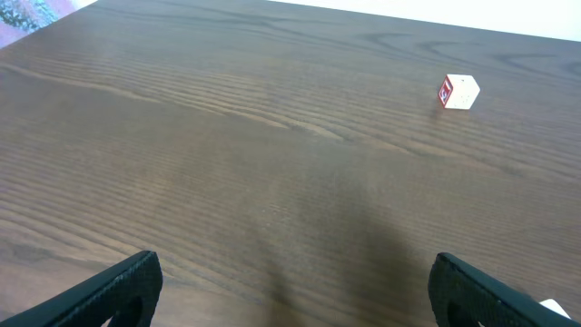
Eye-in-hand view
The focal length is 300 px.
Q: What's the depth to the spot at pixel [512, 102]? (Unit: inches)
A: ~14.4 inches
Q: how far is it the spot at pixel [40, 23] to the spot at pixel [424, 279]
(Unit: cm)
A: ~89.3 centimeters
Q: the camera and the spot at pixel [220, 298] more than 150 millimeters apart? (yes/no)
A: yes
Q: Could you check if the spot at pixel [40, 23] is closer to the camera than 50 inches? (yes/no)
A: yes
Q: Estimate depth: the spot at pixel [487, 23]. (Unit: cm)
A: ~50.2 centimeters
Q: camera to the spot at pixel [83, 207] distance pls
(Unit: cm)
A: ~24.8 centimeters
